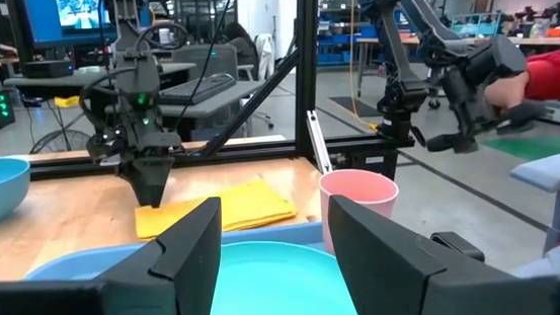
Input: From the fingertips, how far forward (along the gripper axis) is the spot at (x=269, y=278), in centimeters?
Output: Approximately 20 cm.
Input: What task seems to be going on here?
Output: Robot arms seem to be handling dishes and a folded cloth on a tabletop.
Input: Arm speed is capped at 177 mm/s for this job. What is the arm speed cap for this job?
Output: The arm speed is capped at 177 mm/s.
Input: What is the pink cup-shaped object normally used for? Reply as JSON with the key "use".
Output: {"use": "holding drinks"}
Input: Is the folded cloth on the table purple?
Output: No, it's yellow.
